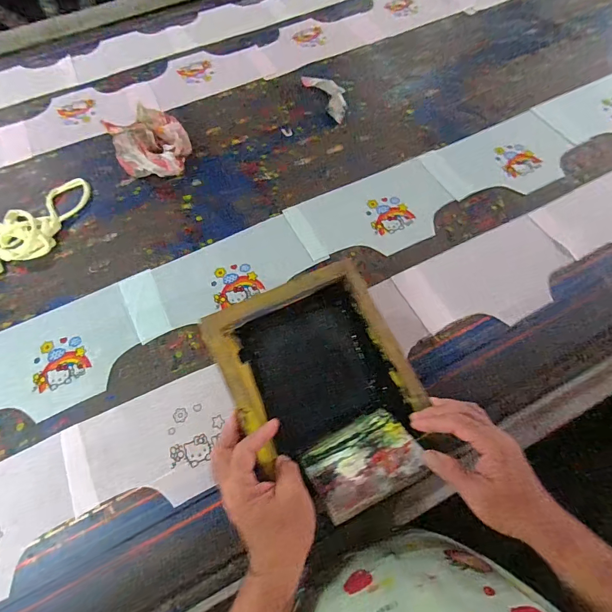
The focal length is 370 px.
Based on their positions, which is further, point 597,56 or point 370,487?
point 597,56

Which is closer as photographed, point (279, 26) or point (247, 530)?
point (247, 530)

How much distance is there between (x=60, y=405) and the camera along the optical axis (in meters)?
0.51

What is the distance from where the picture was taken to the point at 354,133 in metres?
0.73

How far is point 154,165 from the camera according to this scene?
645mm

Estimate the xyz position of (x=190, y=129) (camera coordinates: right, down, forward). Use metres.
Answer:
(-0.239, -0.365, 0.755)

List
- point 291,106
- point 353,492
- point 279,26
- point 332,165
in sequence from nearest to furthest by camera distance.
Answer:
point 353,492 → point 332,165 → point 291,106 → point 279,26

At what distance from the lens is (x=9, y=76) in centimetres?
83.6

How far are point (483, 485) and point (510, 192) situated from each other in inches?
20.66

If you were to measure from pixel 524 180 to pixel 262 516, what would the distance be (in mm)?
702

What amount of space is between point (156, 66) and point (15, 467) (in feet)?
2.74

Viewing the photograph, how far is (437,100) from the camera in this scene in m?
0.76

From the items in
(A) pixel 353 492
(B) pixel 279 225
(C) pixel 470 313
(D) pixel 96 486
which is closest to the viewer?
(A) pixel 353 492

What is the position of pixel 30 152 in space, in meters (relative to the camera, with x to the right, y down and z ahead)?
(-0.547, -0.306, 0.727)

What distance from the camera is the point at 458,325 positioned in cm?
55.3

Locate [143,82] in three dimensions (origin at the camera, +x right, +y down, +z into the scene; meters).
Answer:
(-0.356, -0.492, 0.804)

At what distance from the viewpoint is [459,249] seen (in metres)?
0.61

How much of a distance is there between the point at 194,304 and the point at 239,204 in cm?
21.2

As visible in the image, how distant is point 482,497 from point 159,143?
723mm

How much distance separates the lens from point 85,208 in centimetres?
66.3

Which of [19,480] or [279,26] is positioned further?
[279,26]

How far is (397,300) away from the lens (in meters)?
0.58

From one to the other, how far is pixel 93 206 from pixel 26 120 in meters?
0.29
